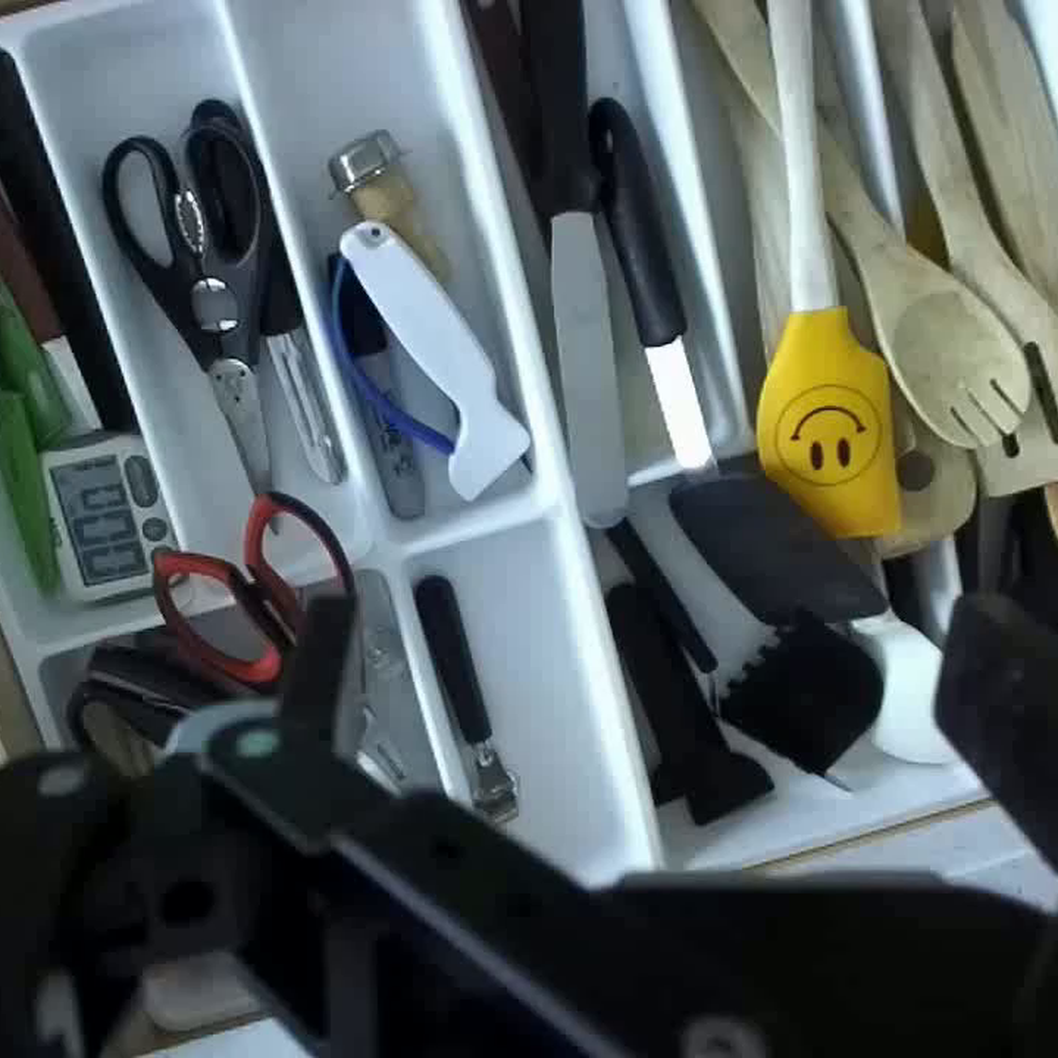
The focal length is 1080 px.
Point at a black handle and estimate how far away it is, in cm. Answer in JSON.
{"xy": [629, 196], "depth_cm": 52.3}
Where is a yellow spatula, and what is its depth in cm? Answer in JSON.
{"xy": [825, 413], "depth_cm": 49.9}
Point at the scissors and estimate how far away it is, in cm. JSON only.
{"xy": [204, 284], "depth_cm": 52.6}
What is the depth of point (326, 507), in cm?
56.5
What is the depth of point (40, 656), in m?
0.532
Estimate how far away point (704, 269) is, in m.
0.525
